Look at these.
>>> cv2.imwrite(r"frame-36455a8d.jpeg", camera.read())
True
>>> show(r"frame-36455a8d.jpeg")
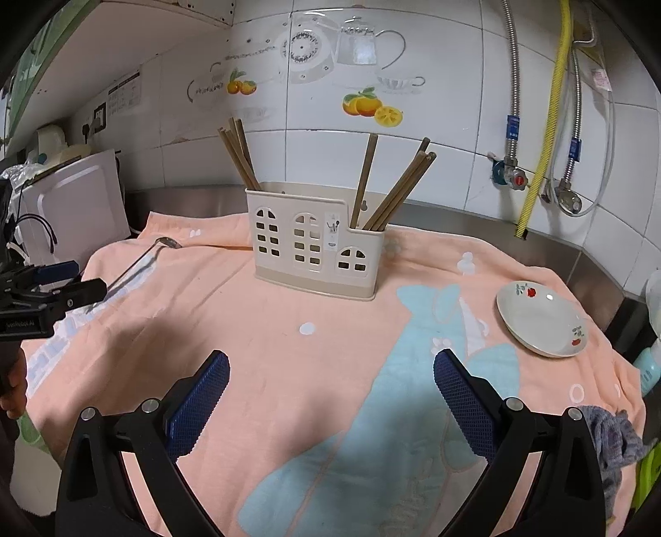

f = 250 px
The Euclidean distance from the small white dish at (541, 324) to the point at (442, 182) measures twenty-nine centimetres.
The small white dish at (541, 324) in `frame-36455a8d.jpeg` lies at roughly thirty centimetres from the camera.
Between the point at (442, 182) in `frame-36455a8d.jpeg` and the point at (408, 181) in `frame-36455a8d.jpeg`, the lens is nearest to the point at (408, 181) in `frame-36455a8d.jpeg`.
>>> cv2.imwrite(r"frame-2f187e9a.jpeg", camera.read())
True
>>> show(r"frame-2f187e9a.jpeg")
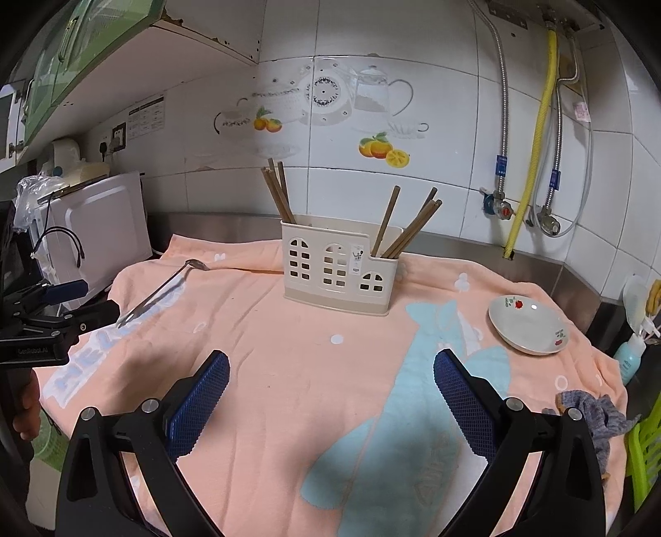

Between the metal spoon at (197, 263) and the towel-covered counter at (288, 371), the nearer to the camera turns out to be the towel-covered counter.
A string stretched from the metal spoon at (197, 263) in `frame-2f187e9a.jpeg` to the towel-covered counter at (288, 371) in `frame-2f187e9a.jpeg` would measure thirty-three centimetres.
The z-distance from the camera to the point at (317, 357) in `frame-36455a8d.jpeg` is twenty-seven centimetres.
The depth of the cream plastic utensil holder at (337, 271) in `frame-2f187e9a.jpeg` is forty-one centimetres.
